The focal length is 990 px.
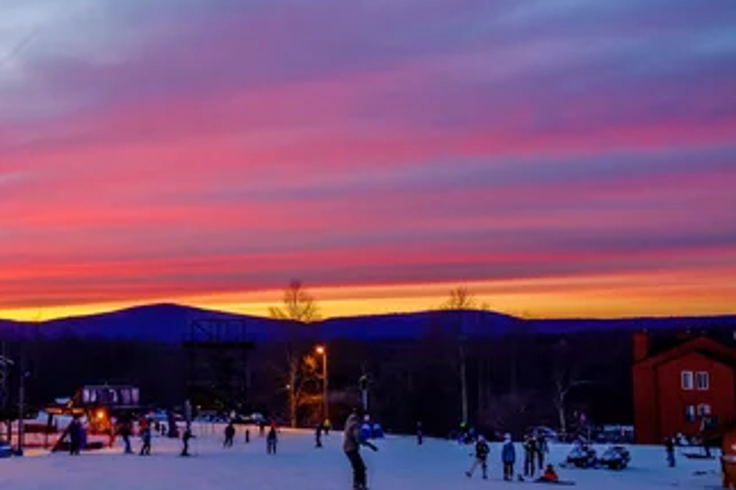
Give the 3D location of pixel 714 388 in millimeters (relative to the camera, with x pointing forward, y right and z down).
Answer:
(75361, 24703, 10201)

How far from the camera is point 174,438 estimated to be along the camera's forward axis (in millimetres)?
60243

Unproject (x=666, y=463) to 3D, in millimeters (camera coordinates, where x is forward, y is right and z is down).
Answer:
(55813, 15744, 11575)

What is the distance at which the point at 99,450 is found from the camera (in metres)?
47.8

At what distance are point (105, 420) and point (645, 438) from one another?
40.7 meters

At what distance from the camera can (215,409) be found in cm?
7506

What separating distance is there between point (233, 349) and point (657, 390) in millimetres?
32408

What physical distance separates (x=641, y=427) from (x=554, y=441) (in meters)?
7.97

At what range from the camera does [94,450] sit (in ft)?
157

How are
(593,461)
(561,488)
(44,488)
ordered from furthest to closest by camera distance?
(593,461) > (561,488) > (44,488)

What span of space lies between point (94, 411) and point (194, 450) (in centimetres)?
3118

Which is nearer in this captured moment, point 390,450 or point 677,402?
point 390,450

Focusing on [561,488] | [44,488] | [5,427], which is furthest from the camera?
[5,427]

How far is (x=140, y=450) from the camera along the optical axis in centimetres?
4539

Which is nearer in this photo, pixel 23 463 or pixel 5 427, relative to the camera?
pixel 23 463

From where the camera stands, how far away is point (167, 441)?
57.7 metres

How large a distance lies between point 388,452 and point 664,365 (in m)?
33.0

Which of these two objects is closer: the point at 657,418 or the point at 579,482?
the point at 579,482

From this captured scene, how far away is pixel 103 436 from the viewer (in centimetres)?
6558

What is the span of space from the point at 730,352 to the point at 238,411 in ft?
120

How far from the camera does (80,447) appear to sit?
46588mm

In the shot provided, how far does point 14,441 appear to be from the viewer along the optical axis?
200 ft

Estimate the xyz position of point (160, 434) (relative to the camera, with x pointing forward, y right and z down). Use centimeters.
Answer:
(6705, -1414, 1286)
